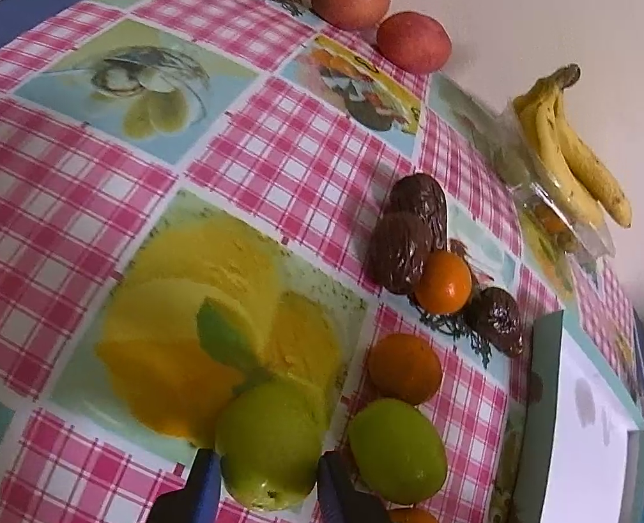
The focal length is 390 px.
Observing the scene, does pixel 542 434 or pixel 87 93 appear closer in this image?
pixel 87 93

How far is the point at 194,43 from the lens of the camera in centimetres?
24.1

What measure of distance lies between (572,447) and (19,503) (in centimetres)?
38.6

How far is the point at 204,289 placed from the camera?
165 mm

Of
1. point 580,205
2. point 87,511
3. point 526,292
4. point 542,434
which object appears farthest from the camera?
point 580,205

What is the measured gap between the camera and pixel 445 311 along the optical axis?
21.8cm

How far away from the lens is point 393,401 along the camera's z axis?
159 millimetres

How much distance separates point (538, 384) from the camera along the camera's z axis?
0.247 metres

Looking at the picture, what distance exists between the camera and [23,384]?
10.9cm

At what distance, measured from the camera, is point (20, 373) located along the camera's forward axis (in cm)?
11.0

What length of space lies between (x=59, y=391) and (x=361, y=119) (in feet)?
0.851

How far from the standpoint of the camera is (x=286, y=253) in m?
0.195

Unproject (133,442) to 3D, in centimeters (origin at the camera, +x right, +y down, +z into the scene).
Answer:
(-6.9, 6.5, 12.1)

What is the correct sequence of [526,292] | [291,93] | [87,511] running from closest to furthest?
[87,511], [291,93], [526,292]

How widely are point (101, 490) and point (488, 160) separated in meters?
0.429

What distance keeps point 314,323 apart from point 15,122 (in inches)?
7.55

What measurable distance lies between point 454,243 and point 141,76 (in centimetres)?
23.5

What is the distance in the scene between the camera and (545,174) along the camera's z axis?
0.332m

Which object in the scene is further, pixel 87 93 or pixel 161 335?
pixel 87 93

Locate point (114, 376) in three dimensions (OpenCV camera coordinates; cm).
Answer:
(-7.9, 4.1, 12.9)

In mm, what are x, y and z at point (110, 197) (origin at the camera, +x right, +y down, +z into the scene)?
(-95, -34, 161)

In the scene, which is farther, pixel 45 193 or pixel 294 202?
pixel 294 202

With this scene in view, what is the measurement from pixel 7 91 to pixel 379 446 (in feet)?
0.883
